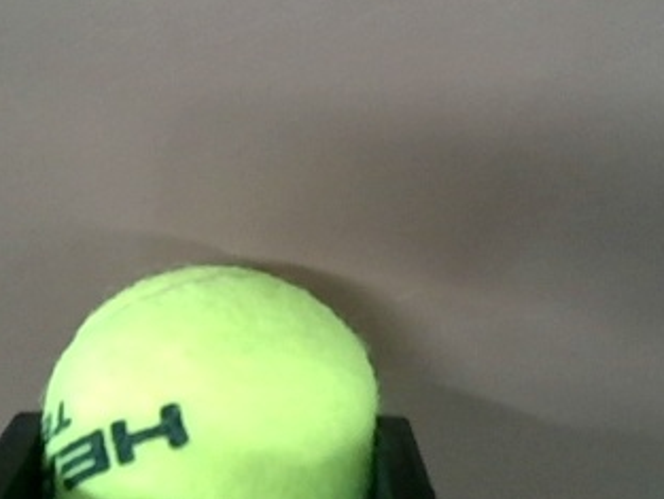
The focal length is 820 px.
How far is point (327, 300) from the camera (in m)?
0.17
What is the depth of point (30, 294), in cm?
17.9
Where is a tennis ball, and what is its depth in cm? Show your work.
Location: (211, 404)
Edges: (45, 456), (372, 456)
Size in the image = 372 − 45 = 327 px
True size ≈ 5.4 cm
Depth = focal length × true size / size in the image = 820 × 5.4 / 327 = 13.5 cm
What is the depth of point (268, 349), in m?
0.14
